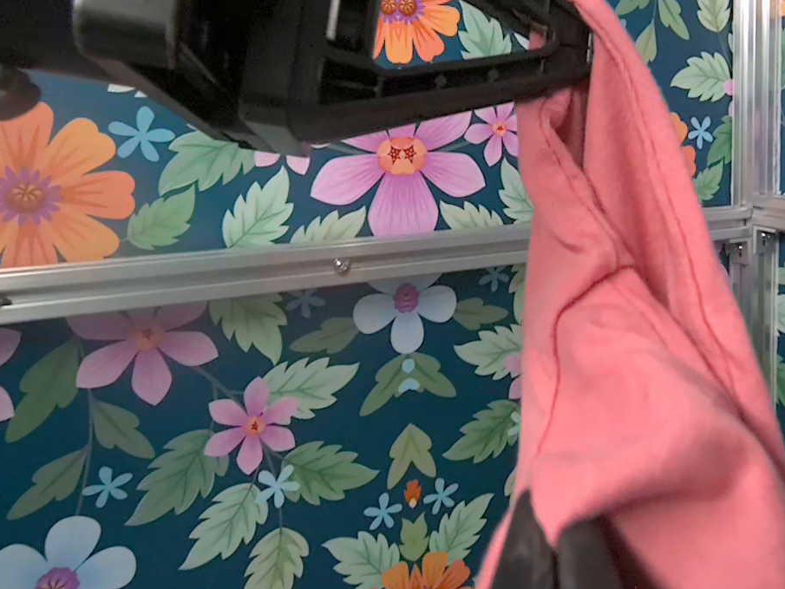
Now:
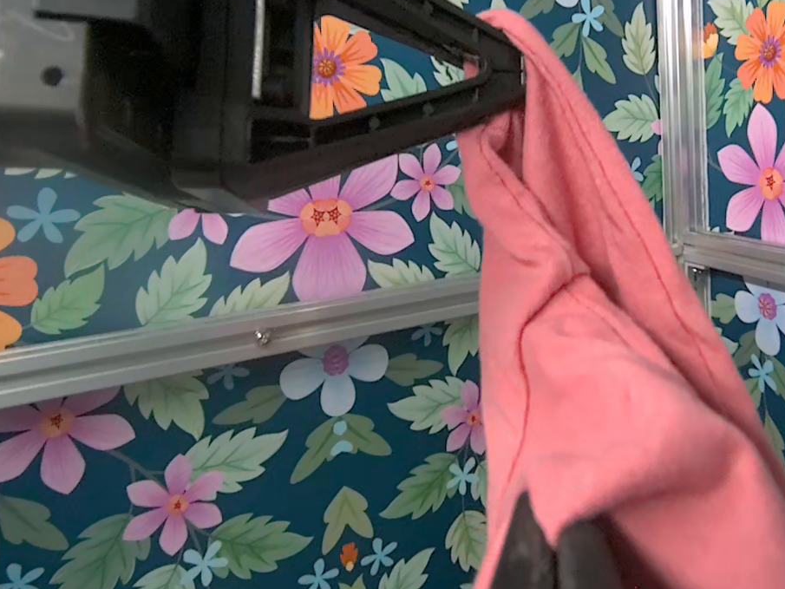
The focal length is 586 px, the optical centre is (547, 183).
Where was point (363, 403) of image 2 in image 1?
[430, 343]
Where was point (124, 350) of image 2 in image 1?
[211, 267]
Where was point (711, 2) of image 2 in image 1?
out of view
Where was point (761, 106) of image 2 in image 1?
out of view
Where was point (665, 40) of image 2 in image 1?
out of view
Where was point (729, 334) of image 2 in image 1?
out of view
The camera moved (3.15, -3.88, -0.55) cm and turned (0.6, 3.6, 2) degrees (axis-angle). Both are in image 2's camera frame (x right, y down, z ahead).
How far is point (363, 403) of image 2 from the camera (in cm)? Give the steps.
Match in image 1: (430, 343)
Lens distortion: small, but non-square pixels can throw off triangulation
Depth by eye ≈ 52.1 cm
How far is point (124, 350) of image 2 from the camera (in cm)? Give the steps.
Match in image 1: (211, 267)
Lens distortion: small, but non-square pixels can throw off triangulation
Depth by eye ≈ 39.8 cm
